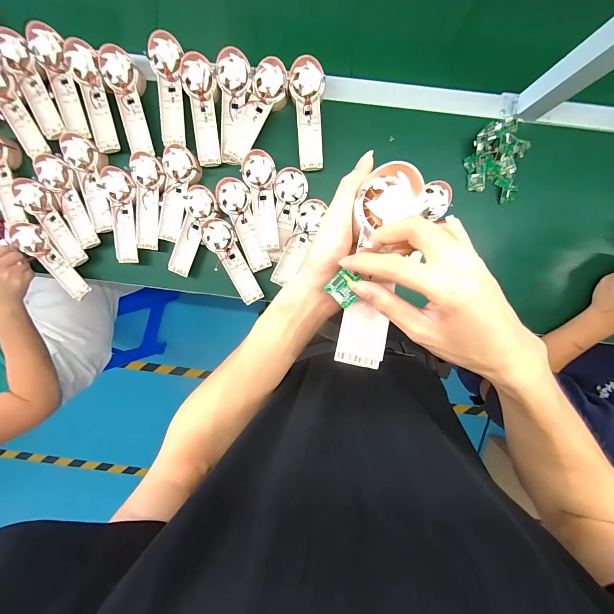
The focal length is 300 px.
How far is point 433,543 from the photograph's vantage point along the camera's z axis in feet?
0.57

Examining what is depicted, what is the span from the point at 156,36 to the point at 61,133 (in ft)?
0.83

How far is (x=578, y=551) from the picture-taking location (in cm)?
27.1

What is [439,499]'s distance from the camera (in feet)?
0.65

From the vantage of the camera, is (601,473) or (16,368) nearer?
(601,473)

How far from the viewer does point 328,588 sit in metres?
0.16

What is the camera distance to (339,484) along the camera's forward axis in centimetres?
21.2

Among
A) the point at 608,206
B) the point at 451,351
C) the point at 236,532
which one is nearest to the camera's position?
the point at 236,532

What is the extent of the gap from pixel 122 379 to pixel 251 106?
1.83 m

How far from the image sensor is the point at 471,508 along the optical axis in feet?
0.65

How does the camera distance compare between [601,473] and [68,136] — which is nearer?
[601,473]

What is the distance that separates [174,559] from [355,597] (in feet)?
0.33

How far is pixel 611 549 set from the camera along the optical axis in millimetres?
256

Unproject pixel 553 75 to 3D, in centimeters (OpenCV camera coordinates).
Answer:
(38.9, -36.6, 46.7)

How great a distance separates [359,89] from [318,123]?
0.12 metres

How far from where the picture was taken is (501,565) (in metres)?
0.17

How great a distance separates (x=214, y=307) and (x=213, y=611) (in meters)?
1.42

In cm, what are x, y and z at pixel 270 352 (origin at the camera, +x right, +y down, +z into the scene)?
(-3.6, 4.5, 29.2)

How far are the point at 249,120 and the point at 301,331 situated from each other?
1.524 feet

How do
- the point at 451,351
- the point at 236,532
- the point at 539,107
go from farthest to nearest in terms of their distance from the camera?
the point at 539,107 > the point at 451,351 > the point at 236,532

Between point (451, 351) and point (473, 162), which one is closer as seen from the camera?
point (451, 351)

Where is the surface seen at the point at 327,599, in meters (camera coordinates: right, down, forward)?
(0.010, 0.151, 0.153)

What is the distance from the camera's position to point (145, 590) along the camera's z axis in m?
0.15
